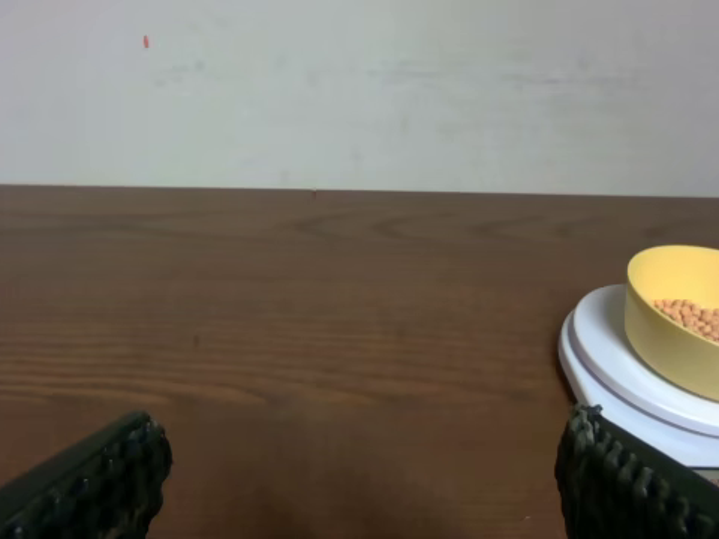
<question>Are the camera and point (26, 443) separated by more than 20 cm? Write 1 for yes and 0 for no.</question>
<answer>1</answer>
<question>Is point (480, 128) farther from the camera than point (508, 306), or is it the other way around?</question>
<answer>point (480, 128)</answer>
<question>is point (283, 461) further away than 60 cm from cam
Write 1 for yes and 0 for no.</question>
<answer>0</answer>
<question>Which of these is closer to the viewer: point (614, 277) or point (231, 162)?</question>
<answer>point (614, 277)</answer>
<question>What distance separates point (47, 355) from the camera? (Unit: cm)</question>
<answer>34.7</answer>
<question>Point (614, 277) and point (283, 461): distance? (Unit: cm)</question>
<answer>35.7</answer>
